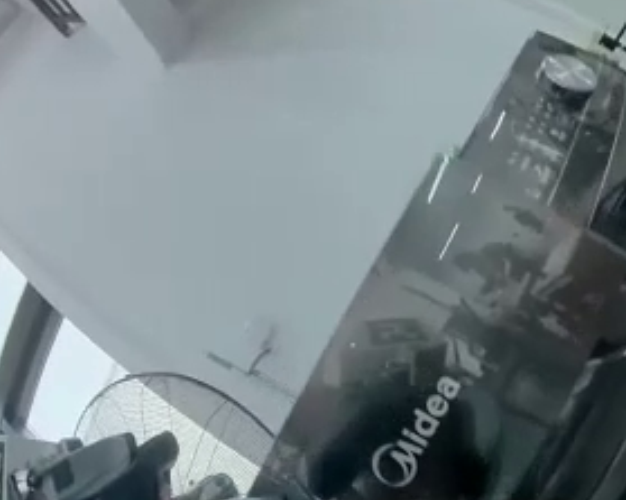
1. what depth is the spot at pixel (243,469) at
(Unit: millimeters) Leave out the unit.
893
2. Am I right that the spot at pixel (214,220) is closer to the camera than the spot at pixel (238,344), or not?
no
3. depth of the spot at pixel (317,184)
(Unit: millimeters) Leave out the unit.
1159
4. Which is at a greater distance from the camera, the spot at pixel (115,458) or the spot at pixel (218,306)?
spot at pixel (218,306)
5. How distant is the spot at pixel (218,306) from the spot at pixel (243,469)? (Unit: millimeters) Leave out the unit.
516
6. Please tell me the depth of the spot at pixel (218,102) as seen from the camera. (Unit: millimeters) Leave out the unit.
1394
